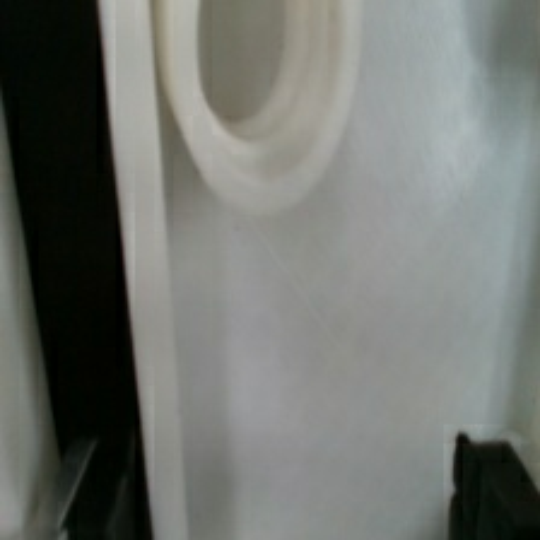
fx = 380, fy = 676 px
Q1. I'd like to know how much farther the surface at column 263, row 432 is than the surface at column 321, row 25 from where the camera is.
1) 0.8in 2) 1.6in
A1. 2)

